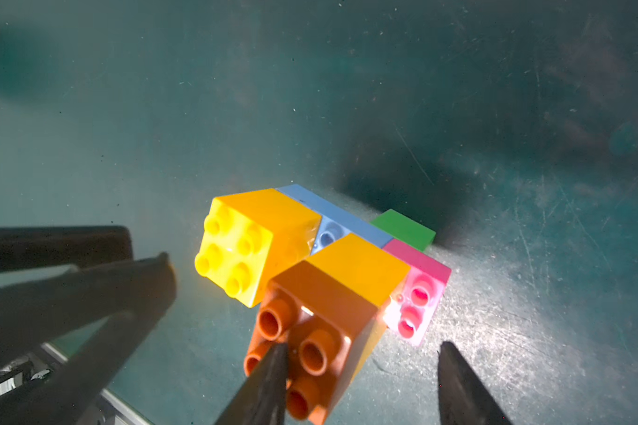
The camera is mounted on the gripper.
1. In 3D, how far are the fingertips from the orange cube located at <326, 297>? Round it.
0.02 metres
